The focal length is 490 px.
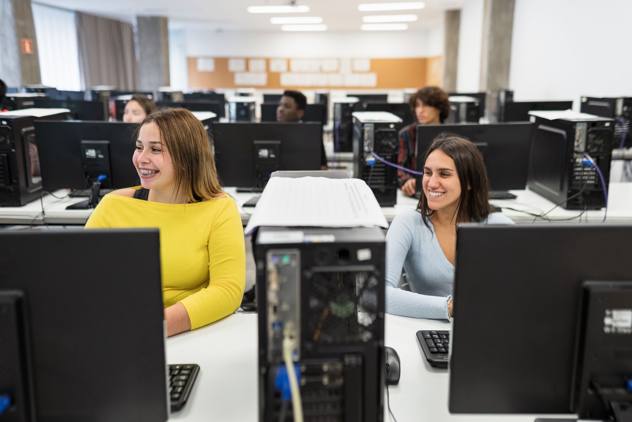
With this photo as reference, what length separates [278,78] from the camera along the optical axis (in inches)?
513

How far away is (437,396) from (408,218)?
0.74 meters

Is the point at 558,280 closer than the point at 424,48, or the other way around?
the point at 558,280

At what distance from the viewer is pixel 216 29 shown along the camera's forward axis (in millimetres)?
12438

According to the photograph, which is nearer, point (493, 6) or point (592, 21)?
point (592, 21)

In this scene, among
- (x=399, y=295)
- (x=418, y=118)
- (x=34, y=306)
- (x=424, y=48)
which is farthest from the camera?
(x=424, y=48)

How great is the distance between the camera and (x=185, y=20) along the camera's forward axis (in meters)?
11.0

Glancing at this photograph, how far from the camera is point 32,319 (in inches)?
28.0

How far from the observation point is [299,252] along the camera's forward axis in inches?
25.3

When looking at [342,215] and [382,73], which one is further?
[382,73]

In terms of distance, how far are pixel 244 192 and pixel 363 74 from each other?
10651mm

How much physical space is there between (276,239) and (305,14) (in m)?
9.84

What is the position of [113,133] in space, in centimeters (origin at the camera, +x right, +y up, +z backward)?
(-103, 40, -250)

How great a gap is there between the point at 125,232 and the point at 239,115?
4.29 meters

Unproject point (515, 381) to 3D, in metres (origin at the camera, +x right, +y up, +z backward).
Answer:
(0.31, -0.27, -0.77)

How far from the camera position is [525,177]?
2.63m

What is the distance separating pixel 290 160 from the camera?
271cm

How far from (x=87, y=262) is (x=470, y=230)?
552 mm

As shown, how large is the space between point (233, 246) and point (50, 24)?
384 inches

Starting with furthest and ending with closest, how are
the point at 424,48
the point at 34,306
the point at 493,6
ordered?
the point at 424,48
the point at 493,6
the point at 34,306

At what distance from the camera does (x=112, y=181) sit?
2564mm

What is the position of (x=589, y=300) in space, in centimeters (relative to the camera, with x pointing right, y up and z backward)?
(41, -13, -73)

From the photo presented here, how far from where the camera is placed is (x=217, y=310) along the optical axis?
52.0 inches
